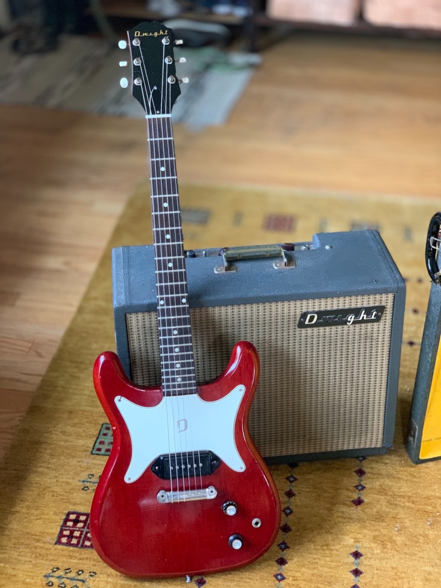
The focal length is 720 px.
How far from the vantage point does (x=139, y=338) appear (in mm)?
1322

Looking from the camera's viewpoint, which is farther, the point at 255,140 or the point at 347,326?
the point at 255,140

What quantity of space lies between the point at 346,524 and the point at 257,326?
0.44 metres

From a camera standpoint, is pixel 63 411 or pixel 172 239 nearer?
pixel 172 239

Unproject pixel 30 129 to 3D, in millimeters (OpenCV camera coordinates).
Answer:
(-762, -662, 2877)

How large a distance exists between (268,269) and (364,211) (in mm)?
1114

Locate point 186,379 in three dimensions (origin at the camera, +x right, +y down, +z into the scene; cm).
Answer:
(-6, 15, 125)

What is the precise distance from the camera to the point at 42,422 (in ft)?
5.34

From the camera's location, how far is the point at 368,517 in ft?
4.64

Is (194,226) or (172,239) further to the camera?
(194,226)

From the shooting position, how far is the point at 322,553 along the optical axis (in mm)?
1347

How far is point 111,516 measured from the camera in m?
1.24

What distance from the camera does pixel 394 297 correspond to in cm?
132

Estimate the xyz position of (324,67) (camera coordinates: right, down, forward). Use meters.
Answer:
(0.50, -1.08, 3.42)

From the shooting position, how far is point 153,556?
1.27 metres

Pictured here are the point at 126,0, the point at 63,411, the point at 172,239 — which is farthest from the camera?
the point at 126,0

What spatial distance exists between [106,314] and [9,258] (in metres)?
0.44

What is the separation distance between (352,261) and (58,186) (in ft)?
4.80

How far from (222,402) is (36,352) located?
739mm

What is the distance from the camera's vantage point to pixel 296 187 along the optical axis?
2498mm

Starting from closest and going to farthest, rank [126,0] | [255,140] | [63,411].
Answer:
[63,411]
[255,140]
[126,0]

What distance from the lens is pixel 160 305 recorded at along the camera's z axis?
4.07 ft

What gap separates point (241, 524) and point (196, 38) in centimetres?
278
